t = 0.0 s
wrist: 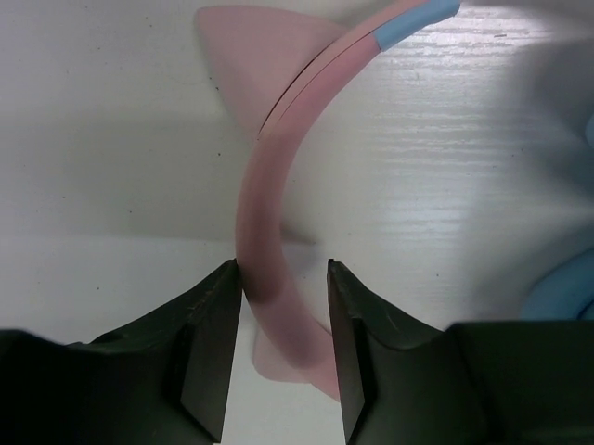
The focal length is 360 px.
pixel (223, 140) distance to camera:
14.4 cm
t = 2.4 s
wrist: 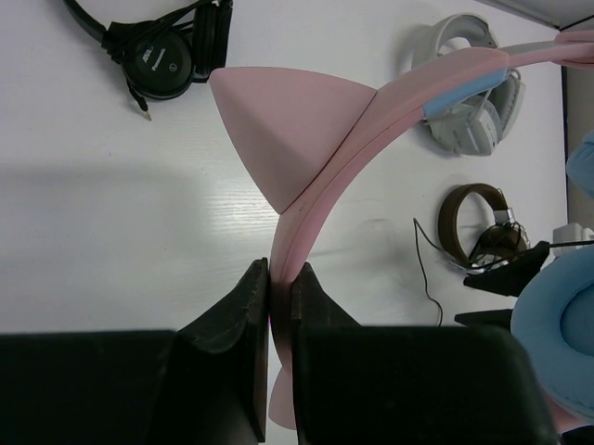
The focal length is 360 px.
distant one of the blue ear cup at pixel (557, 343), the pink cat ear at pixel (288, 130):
the blue ear cup
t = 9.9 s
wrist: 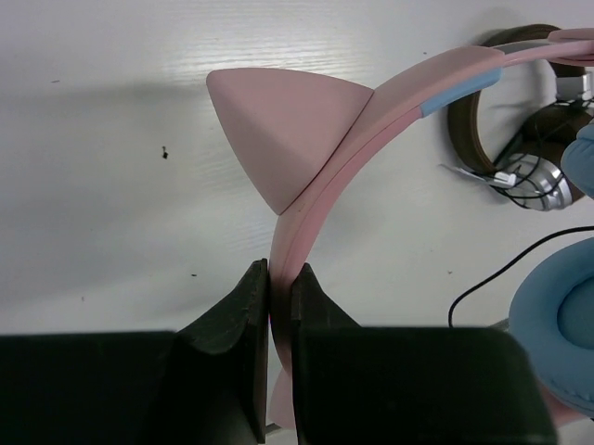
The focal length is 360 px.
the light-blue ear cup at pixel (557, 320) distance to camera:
16.8 cm
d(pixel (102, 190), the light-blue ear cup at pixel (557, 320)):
28.1 cm
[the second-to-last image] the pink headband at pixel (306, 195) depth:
10.7 cm
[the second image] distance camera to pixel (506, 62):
9.4 cm
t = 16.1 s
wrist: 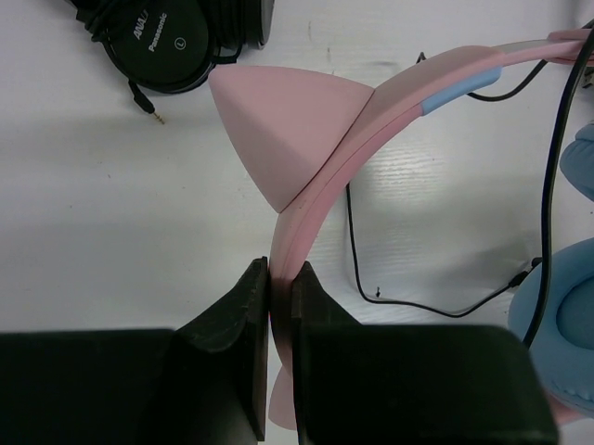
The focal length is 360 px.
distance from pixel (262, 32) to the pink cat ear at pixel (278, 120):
14.4 cm
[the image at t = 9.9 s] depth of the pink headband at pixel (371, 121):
10.2 cm
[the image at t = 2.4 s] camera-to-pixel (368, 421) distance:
3.0 cm
